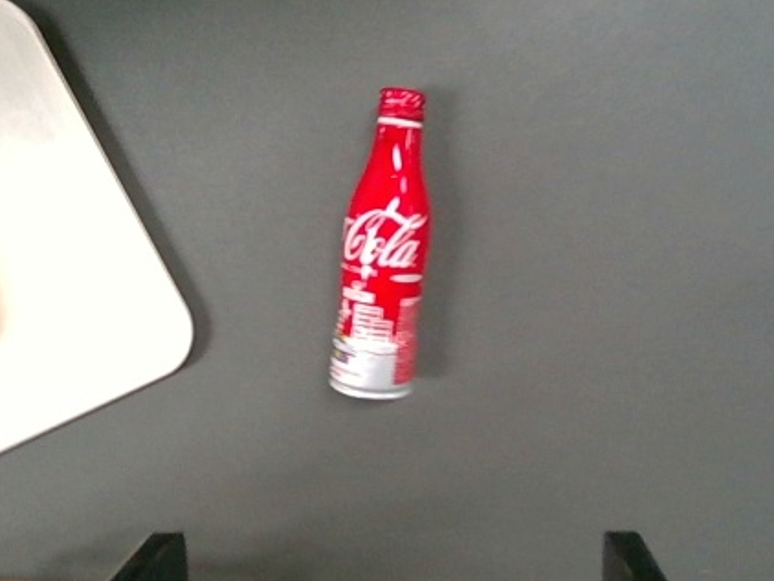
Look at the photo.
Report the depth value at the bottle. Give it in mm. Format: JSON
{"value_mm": 412}
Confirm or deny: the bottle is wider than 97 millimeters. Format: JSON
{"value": false}
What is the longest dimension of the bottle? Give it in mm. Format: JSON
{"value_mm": 187}
